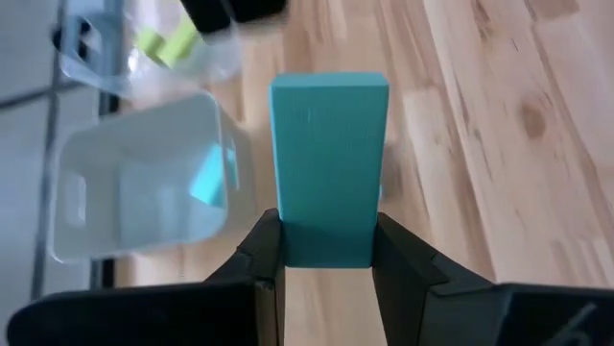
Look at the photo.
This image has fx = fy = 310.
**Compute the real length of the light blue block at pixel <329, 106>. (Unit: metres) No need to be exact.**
0.06m

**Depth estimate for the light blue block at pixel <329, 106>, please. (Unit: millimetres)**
80mm

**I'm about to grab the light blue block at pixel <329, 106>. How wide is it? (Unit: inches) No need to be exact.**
1in

